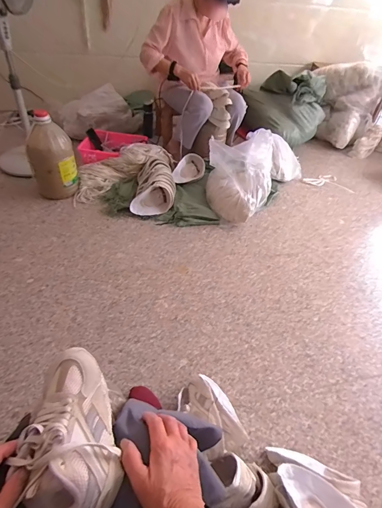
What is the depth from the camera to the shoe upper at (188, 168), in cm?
170.1
